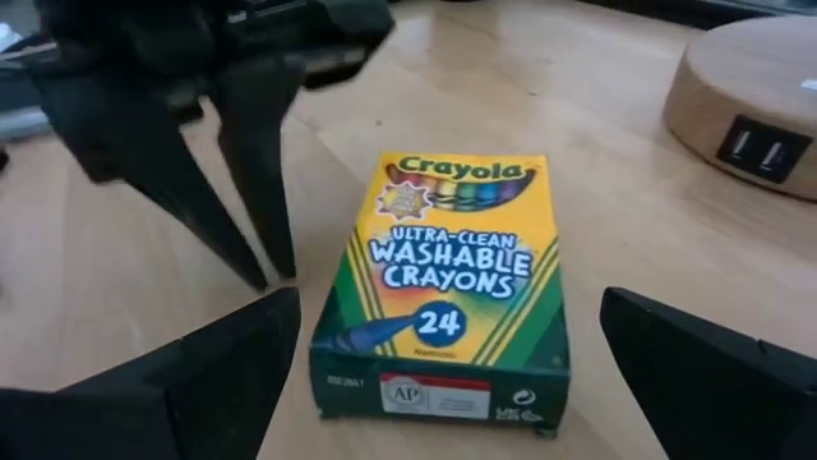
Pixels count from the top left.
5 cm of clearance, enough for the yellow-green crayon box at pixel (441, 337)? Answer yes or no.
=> No.
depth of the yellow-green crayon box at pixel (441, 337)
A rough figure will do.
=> 11 cm.
